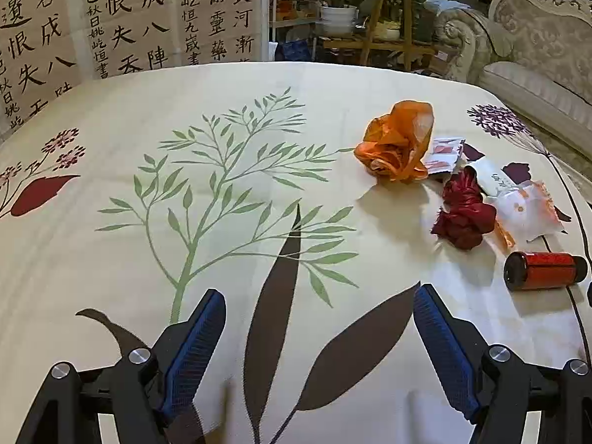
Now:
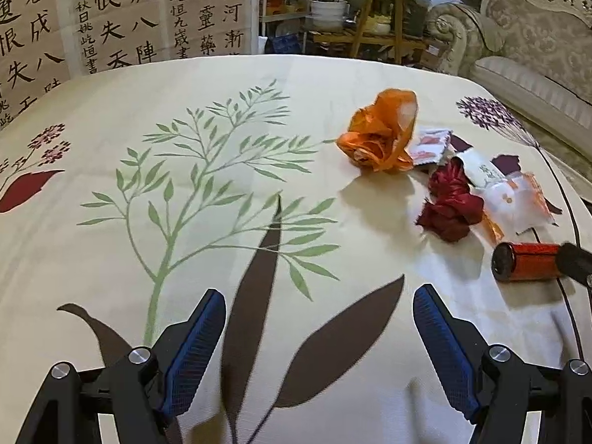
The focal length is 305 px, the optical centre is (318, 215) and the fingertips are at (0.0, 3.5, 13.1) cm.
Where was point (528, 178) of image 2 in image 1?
[539, 186]
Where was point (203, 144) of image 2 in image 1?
[220, 152]
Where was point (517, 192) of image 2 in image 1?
[528, 200]
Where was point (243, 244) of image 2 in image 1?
[264, 251]
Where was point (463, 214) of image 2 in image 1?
[476, 223]
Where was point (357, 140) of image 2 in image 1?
[374, 150]
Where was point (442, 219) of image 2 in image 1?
[456, 228]
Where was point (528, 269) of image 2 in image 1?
[540, 278]
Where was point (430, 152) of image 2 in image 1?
[443, 161]
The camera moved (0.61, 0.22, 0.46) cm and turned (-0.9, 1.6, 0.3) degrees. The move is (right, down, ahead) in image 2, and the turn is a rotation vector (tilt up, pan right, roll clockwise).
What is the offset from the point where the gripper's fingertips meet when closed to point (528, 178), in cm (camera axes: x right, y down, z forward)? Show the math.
In image 1: (539, 186)
Lens distortion: too large to triangulate
Depth by eye ≈ 19.6 cm
Right of the camera ≈ 16.4 cm
Down from the camera ≈ -2.9 cm
From the fingertips = (right, down, depth) - fingertips = (16.4, -2.9, 19.6) - (0.0, 3.5, 13.1) = (16.4, -6.4, 6.5) cm
Between the fingers? no
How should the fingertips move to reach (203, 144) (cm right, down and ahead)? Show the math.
In image 1: (220, 152)
Lens distortion: small
Corrected for the turn = (220, 152) rotated by (0.9, -1.6, -0.3) degrees = (210, 147)
Parallax in x = 210 - 203 = 7 px, too small to triangulate
Depth by eye ≈ 23.2 cm
Right of the camera ≈ -9.4 cm
Down from the camera ≈ -5.8 cm
From the fingertips = (right, down, depth) - fingertips = (-9.4, -5.8, 23.2) - (0.0, 3.5, 13.1) = (-9.4, -9.3, 10.1) cm
Between the fingers? no
